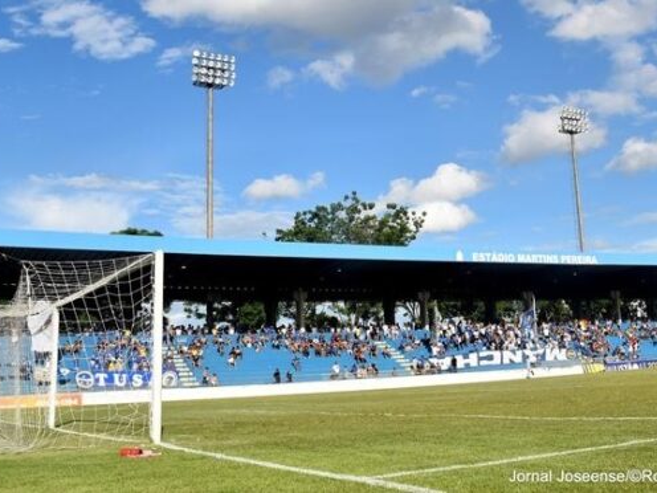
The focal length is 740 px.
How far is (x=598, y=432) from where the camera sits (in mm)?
10245

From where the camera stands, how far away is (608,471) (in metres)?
6.99

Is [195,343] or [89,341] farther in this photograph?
[195,343]

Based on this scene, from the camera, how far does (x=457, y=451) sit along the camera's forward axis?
29.8 feet

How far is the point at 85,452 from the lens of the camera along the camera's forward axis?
37.9 ft

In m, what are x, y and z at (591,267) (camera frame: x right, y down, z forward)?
(20.35, 1.59, 56.86)

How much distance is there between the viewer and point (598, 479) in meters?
6.60

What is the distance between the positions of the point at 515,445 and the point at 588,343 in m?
48.7

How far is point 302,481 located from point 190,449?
4.19 meters

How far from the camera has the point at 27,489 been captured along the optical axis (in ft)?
26.3

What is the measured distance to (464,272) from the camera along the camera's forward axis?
2203 inches

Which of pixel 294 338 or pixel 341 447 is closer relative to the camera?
pixel 341 447

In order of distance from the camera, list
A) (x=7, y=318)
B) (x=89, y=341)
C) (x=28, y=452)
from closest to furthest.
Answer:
(x=28, y=452), (x=7, y=318), (x=89, y=341)

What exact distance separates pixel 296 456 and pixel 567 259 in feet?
153

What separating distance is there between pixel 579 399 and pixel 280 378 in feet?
87.0

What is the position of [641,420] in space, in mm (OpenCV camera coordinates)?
(4915, 2733, 11520)

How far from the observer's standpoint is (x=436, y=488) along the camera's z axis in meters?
6.57

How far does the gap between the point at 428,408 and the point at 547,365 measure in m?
32.8

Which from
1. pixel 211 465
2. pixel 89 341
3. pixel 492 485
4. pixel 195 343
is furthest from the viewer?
pixel 195 343

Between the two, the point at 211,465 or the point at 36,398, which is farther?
the point at 36,398

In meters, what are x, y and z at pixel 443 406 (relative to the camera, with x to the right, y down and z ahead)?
(2.97, 4.14, 19.06)

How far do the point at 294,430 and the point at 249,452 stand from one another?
141 inches

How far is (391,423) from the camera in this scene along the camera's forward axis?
14033mm
